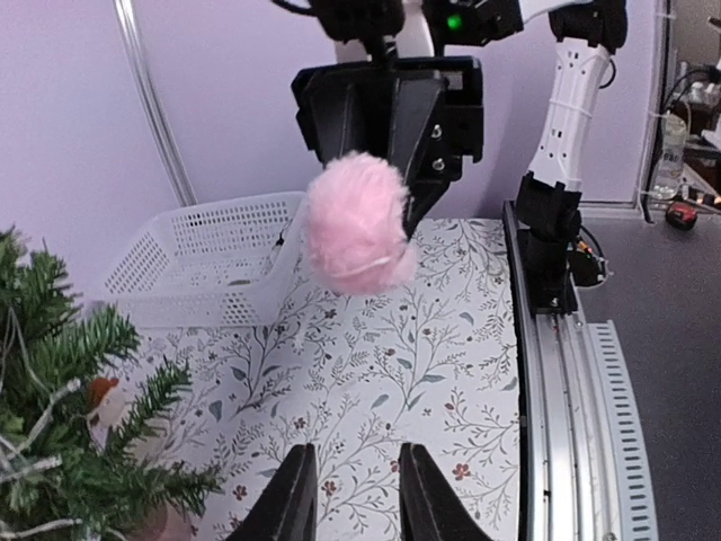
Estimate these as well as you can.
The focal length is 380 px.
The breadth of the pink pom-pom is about 1.3 in.
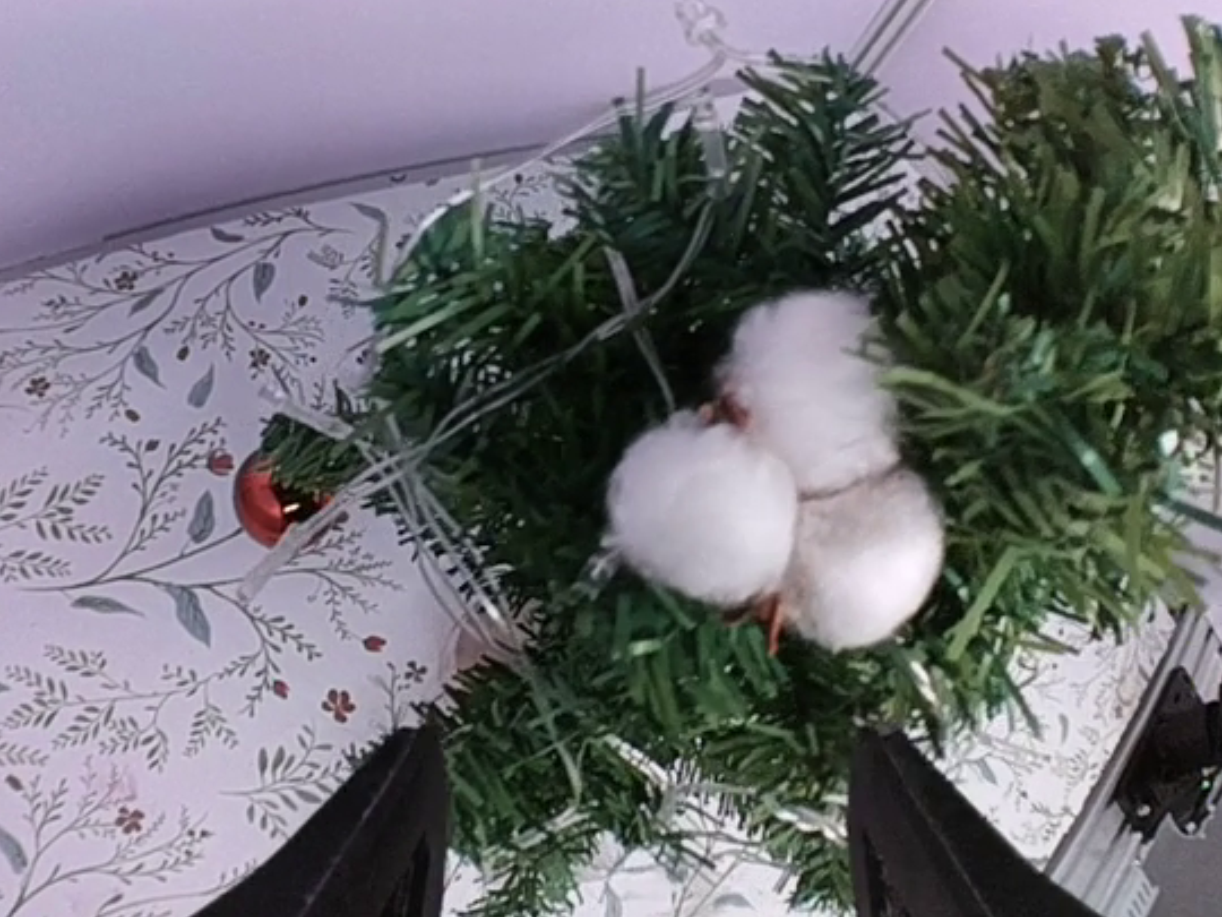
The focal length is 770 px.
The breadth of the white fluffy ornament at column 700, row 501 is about 1.1 in.
